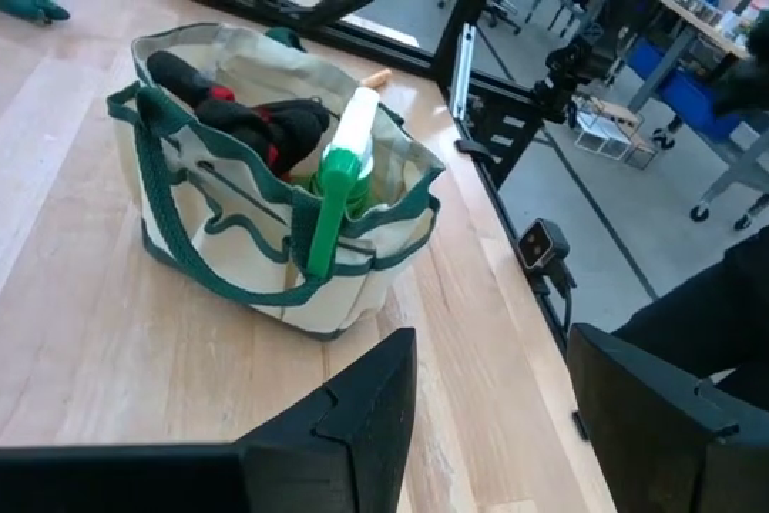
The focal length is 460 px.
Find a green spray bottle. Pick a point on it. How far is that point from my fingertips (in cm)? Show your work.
Where the fingertips would meet: pixel (489, 341), depth ≈ 11.0 cm
Green spray bottle: pixel (339, 184), depth ≈ 19.6 cm
Forward = object depth − fingertip depth = 19.6 − 11.0 = 8.6 cm
Right of the fingertips ≈ -5.6 cm
Down from the fingertips ≈ -5.1 cm
Distance = √(forward² + right² + down²) = √(8.6² + (-5.6)² + (-5.1)²) = 11.5 cm
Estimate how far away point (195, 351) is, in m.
0.296
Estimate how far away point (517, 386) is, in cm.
39.3
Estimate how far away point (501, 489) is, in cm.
32.0
